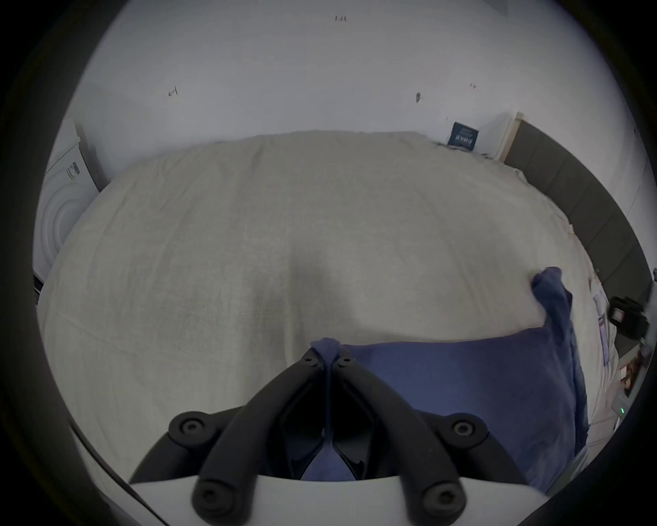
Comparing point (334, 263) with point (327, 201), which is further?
point (327, 201)

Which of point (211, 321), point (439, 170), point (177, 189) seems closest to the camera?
point (211, 321)

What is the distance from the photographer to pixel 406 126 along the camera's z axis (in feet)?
2.135

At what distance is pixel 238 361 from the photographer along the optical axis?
15.8 centimetres

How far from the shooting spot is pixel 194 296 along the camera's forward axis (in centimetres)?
19.2

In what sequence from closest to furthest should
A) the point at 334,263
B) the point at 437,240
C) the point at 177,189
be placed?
the point at 334,263, the point at 437,240, the point at 177,189

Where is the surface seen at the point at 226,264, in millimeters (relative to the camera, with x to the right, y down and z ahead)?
(-128, 2, 220)

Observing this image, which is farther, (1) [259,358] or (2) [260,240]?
(2) [260,240]

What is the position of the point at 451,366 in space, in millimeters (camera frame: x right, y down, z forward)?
(125, 104, 154)

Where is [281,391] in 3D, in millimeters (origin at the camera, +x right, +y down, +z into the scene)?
(-19, 52, 66)

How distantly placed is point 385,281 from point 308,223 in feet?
0.434

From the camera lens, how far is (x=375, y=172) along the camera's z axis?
381 mm

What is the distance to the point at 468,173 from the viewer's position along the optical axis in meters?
0.452

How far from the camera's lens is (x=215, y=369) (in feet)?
0.491

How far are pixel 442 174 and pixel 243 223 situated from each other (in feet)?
1.564

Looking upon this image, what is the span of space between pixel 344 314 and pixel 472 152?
1.021m

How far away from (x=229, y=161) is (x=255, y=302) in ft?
1.366

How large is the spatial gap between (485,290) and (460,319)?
74mm

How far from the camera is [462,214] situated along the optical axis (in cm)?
31.3

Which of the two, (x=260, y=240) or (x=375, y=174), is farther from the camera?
(x=375, y=174)

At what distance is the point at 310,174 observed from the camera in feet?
1.182

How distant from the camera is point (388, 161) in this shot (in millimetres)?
427

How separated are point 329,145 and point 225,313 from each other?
491mm
